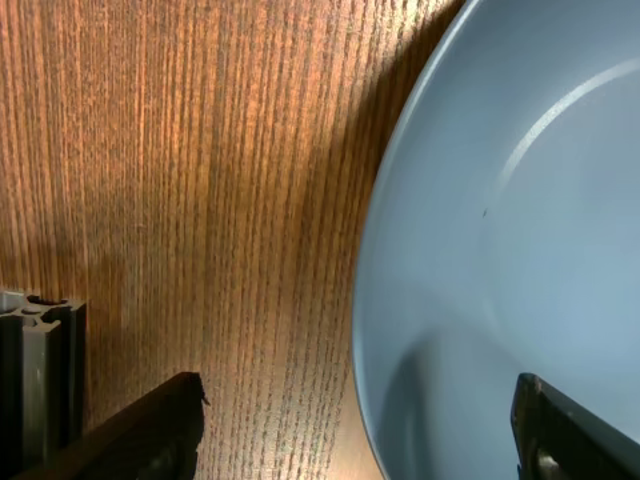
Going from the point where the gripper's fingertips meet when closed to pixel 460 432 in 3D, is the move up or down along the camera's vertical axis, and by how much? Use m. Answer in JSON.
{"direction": "down", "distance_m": 0.024}

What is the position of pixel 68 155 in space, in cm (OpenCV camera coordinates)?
(-6.8, -2.3, 12.5)

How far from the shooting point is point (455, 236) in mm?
124

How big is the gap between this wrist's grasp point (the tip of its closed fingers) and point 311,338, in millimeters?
46

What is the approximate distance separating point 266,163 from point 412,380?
7.3 centimetres

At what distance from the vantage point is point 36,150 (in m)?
0.124

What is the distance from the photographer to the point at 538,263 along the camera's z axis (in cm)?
13.2

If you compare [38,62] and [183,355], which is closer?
[38,62]

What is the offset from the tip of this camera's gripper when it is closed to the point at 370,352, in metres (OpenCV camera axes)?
(0.004, -0.008, 0.004)

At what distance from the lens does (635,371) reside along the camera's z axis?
0.465 feet

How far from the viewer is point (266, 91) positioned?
0.120m

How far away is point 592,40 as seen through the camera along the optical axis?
0.111 m

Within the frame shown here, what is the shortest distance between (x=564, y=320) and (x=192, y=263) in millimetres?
121

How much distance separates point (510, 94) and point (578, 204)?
1.70 inches

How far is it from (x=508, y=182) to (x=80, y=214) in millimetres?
124

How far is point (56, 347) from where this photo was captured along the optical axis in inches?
4.92

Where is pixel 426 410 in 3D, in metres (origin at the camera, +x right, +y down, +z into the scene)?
(0.030, 0.048, 0.120)

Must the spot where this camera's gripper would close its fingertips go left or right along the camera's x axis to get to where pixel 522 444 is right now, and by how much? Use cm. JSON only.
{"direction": "right", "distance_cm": 3.5}

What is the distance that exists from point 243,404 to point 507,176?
11.1cm

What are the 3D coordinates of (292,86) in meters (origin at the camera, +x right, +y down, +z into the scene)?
(-0.007, -0.042, 0.119)

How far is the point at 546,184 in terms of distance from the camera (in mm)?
126

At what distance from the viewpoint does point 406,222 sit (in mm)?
112

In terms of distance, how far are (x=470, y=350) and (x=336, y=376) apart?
0.044 m
